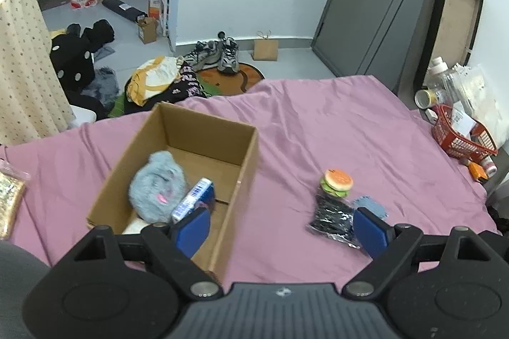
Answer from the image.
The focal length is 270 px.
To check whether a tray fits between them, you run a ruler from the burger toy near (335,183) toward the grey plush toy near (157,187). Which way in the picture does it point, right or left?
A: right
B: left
B: left
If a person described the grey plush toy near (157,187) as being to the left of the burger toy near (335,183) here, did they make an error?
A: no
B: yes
A: no
